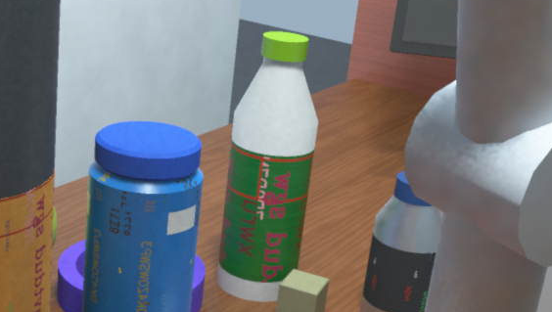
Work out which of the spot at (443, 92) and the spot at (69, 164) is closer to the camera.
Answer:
the spot at (443, 92)
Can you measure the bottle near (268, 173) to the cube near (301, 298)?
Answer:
0.086 metres
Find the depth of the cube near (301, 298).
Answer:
0.597 metres
